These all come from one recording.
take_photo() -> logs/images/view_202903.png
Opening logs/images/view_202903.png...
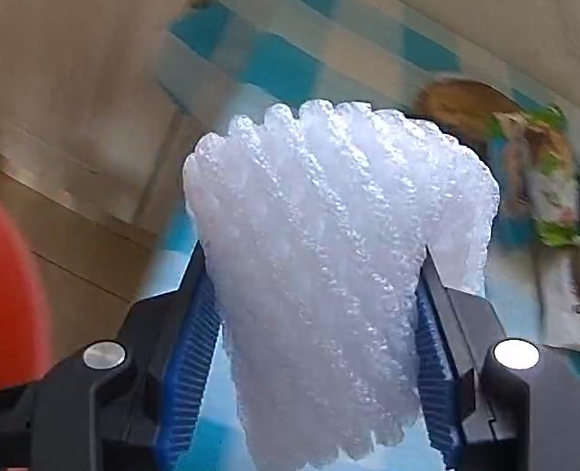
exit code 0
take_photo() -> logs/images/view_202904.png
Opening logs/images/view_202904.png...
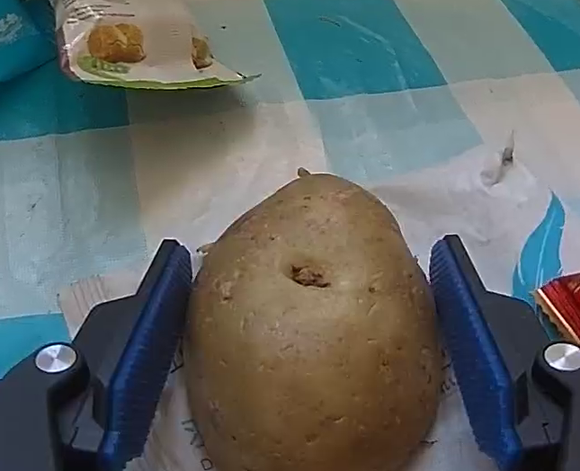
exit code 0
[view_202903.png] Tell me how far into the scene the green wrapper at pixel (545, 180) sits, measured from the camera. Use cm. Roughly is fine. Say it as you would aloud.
Twenty-eight centimetres
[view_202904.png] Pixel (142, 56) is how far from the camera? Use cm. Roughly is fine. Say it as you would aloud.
Fifteen centimetres
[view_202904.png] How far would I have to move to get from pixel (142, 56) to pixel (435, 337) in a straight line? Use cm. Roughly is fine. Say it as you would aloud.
Eleven centimetres
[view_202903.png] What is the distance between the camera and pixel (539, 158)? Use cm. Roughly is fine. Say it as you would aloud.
Twenty-eight centimetres
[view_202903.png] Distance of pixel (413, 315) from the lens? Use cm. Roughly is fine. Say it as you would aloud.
Ten centimetres
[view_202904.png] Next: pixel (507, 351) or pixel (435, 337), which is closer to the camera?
Pixel (507, 351)
